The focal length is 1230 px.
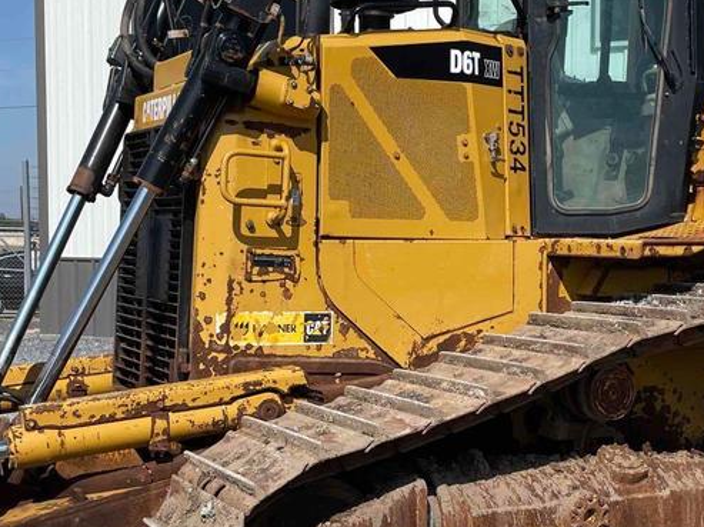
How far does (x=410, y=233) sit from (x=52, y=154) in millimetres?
12112

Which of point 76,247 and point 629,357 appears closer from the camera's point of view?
point 629,357

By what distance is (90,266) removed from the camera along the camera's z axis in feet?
53.0

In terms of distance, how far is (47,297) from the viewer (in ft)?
57.7

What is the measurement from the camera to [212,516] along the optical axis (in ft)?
13.8

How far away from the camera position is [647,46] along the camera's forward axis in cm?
544

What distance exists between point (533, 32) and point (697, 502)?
2.16 meters

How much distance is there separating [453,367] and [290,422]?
2.32 ft

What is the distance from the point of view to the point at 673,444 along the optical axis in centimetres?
554

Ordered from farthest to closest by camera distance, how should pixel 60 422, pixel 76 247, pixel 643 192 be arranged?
pixel 76 247 > pixel 643 192 > pixel 60 422

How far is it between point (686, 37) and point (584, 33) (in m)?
0.44

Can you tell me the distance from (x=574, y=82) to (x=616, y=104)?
0.70 ft

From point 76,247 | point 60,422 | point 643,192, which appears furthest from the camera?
point 76,247

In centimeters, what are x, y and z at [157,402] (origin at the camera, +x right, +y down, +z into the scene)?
(-75, 54, 476)

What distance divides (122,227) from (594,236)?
207 cm

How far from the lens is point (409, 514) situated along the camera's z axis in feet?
14.8

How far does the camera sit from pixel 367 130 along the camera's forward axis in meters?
5.36

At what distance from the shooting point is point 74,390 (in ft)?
20.1

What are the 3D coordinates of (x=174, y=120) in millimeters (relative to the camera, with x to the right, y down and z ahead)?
(-715, -577, 5060)

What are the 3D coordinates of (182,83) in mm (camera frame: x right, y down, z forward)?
(-736, -780, 5433)

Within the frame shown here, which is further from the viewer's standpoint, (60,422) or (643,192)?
(643,192)

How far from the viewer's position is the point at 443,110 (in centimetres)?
540
